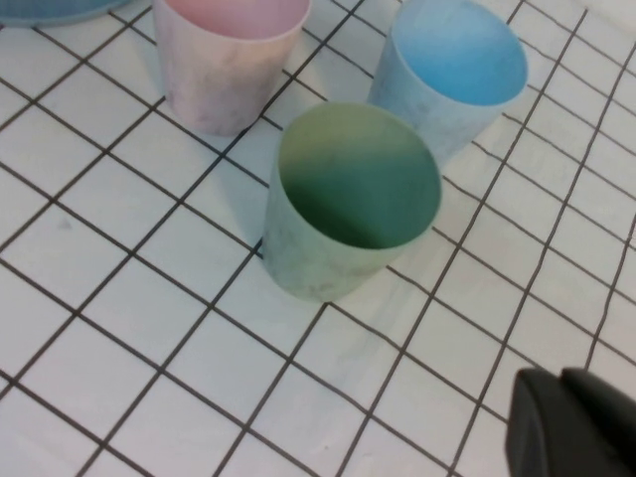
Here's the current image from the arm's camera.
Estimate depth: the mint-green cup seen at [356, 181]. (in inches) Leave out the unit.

12.5

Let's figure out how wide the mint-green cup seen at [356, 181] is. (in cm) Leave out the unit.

7.5

